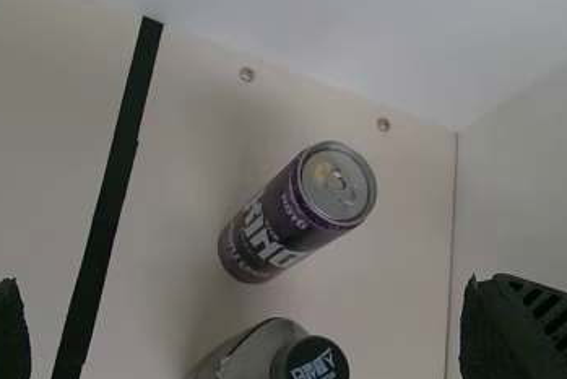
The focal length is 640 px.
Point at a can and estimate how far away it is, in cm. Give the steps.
Location: (319, 197)
Edges: (268, 184), (323, 244)
Span in pixels = √((323 - 268)² + (244 - 184)²) = 81 px
True span ≈ 5.2 cm
Distance from the camera = focal length · true span / span in pixels = 640 · 5.2 / 81 = 41.1 cm
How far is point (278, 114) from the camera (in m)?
0.565
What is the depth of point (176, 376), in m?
0.468
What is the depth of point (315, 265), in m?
0.540
